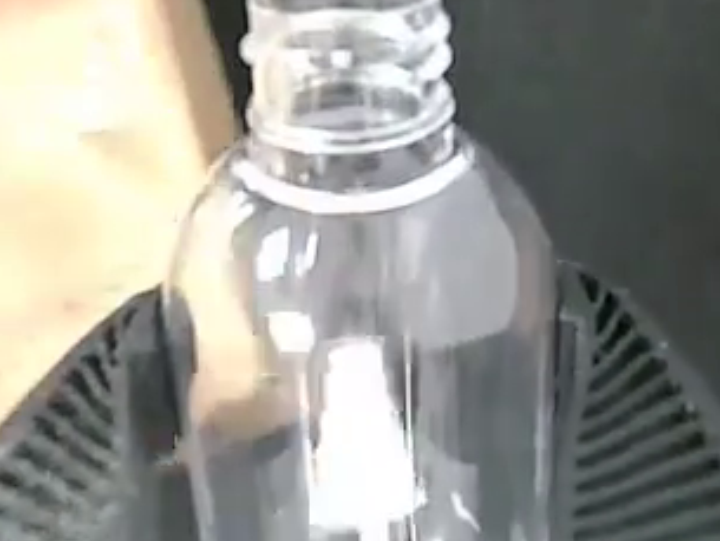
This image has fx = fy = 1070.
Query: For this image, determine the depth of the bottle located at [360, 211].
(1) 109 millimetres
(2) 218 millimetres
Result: (1)
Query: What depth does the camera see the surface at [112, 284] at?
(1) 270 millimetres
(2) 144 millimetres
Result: (1)
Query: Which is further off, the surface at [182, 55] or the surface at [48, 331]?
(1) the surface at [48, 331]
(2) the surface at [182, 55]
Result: (1)
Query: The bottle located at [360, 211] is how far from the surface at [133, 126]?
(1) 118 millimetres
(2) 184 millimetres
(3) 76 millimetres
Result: (2)
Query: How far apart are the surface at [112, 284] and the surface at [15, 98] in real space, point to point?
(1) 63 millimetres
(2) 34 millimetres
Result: (1)
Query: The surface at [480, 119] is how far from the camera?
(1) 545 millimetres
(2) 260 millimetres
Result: (2)
